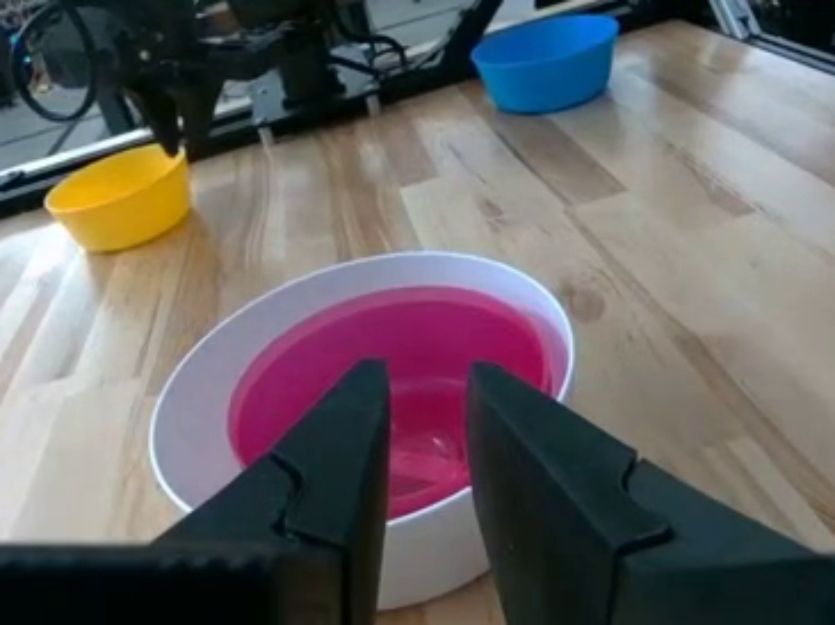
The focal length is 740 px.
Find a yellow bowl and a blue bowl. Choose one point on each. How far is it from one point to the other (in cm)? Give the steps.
Yellow bowl: at (122, 201), depth ≈ 54.9 cm
Blue bowl: at (537, 74), depth ≈ 56.9 cm
Gap in the image plane ≈ 32.9 cm
Depth gap = 56.9 - 54.9 = 2.0 cm
Straight-line distance = √(gap in the image plane² + depth gap²) = √(32.9² + 2.0²) = 33.0 cm
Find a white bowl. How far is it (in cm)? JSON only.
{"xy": [436, 559], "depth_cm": 22.5}
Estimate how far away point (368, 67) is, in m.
0.714
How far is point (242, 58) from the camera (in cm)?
53.3
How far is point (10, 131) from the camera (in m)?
3.558
